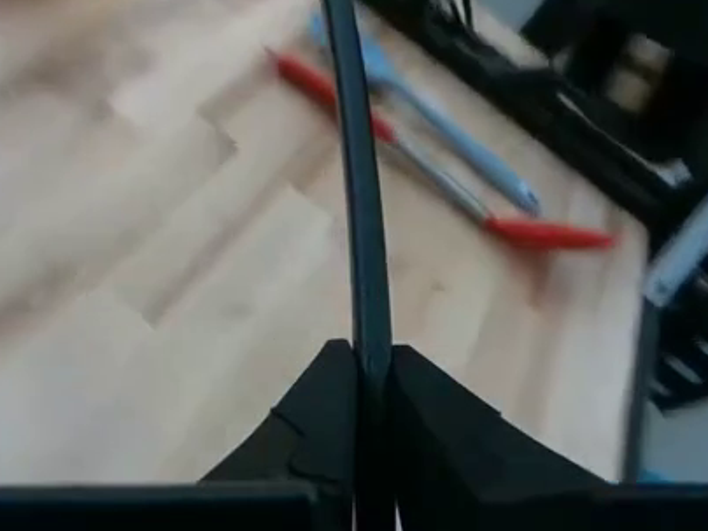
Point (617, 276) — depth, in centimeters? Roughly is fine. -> Around 56 centimeters
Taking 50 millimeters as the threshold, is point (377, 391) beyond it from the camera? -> Yes
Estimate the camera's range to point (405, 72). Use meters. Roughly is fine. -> Around 0.57 meters
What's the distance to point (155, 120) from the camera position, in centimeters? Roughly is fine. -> Around 39 centimeters
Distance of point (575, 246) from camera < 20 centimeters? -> No
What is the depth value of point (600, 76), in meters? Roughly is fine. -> Around 0.20 meters
